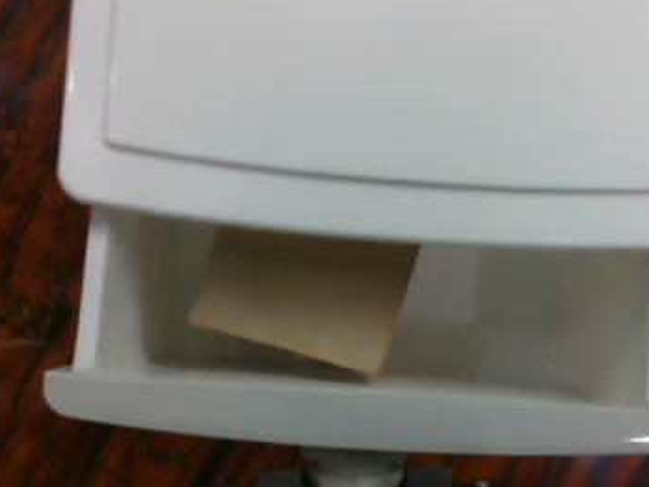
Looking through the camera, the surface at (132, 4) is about 182mm away.
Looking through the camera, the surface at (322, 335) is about 212mm away.
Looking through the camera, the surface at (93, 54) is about 183mm away.
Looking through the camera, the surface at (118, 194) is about 183mm away.
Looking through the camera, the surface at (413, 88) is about 182mm away.
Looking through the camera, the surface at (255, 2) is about 182mm away.
